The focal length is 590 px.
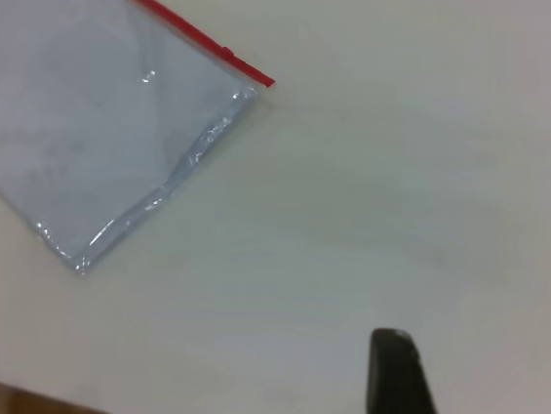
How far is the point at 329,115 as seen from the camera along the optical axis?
1.762 ft

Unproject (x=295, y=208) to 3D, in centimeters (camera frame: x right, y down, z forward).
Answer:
(1.7, 0.1, 50.1)

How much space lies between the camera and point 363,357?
45.4cm

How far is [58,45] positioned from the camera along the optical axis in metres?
0.570

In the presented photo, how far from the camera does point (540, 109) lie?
53.5cm

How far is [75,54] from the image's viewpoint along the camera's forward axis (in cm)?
56.6

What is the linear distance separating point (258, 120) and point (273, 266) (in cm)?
13.8

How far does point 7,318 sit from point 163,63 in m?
0.263

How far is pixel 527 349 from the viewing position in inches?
17.94

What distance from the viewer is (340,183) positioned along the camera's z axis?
1.674 feet

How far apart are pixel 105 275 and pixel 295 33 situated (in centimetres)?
28.8

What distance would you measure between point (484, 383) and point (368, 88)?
270 mm

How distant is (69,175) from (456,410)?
0.366 metres

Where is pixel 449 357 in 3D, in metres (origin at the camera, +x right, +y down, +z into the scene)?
(0.132, 0.115, 0.454)

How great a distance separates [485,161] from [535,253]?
88mm

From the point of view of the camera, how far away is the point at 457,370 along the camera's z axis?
451mm

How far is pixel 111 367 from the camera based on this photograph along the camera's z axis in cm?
45.2

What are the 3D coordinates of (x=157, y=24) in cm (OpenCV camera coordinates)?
(-11.5, -17.7, 57.9)
